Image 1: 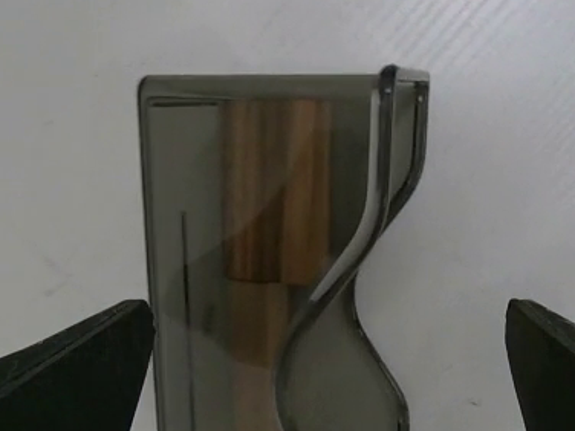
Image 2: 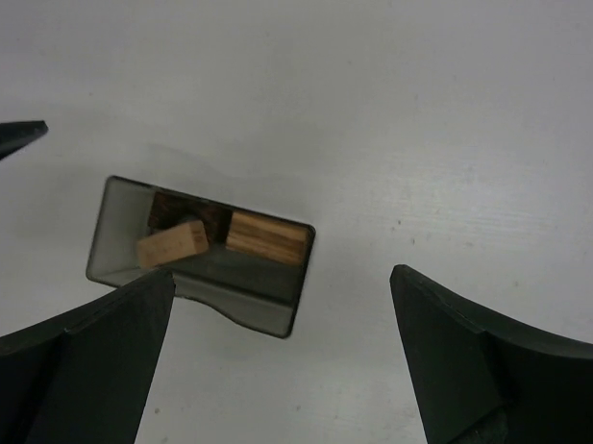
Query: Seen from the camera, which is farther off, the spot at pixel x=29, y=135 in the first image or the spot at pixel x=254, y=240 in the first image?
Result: spot at pixel x=29, y=135 in the first image
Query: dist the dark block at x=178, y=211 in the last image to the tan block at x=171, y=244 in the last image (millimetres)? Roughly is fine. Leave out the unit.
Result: 47
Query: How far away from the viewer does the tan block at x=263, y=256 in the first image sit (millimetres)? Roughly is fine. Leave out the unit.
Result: 189
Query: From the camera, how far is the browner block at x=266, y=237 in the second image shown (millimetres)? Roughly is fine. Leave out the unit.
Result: 295
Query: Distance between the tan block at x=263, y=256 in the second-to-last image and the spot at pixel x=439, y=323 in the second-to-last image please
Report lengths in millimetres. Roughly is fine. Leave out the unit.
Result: 73
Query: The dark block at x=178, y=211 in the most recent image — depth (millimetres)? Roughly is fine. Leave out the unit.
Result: 334
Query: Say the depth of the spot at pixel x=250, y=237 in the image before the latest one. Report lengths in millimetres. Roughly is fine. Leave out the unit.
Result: 188
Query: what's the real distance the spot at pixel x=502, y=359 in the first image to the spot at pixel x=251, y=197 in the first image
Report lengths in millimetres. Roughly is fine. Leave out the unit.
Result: 110
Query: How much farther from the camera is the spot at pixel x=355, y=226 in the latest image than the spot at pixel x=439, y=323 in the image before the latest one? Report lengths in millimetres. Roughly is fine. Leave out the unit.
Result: 99
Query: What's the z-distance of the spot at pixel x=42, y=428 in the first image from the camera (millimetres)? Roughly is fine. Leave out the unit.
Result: 102
